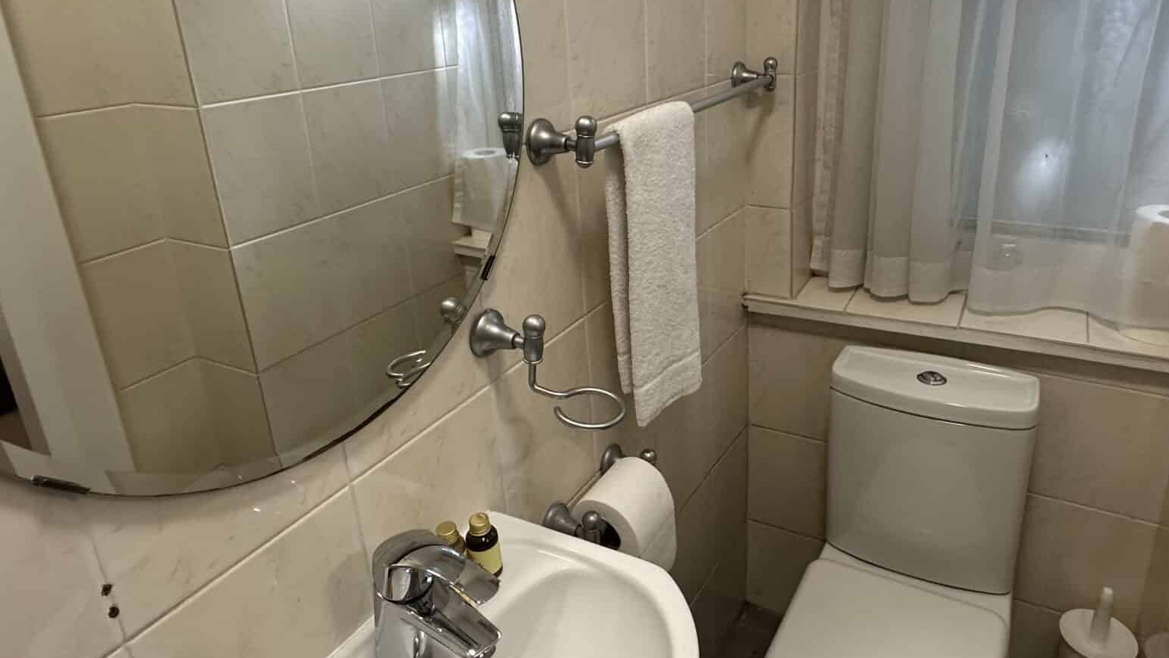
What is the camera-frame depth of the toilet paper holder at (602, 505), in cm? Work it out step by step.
Edges: (544, 516), (669, 516)
Actual size across the line of sight ~ 17.3 cm
Size in the image = 669 - 544 = 125 px
Focal length ~ 800 px
Distance from the camera = focal length * actual size / size in the image = 800 * 17.3 / 125 = 110.7 cm
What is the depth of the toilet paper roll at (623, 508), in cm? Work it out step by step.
Edges: (591, 483), (673, 566)
Actual size across the line of sight ~ 16.6 cm
Size in the image = sqrt((673 - 591)**2 + (566 - 483)**2) = 117 px
Distance from the camera = focal length * actual size / size in the image = 800 * 16.6 / 117 = 113.5 cm
